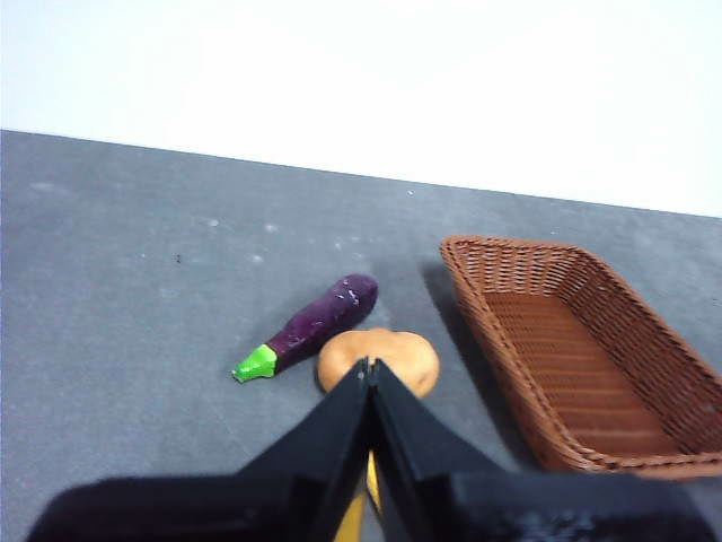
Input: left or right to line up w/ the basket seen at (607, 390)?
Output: Right
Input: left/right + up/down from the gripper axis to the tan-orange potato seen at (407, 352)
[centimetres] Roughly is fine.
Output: Right by 3 cm; down by 12 cm
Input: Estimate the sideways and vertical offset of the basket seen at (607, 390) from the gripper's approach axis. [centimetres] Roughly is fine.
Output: Right by 22 cm; down by 20 cm
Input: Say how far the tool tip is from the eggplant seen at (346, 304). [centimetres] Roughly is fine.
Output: 32 cm
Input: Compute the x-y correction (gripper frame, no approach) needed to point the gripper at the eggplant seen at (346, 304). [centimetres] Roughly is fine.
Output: Left by 2 cm; down by 11 cm
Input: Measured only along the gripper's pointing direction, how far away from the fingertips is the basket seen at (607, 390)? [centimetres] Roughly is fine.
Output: 29 cm
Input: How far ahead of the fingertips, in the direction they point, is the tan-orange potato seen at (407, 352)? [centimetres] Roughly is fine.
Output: 23 cm
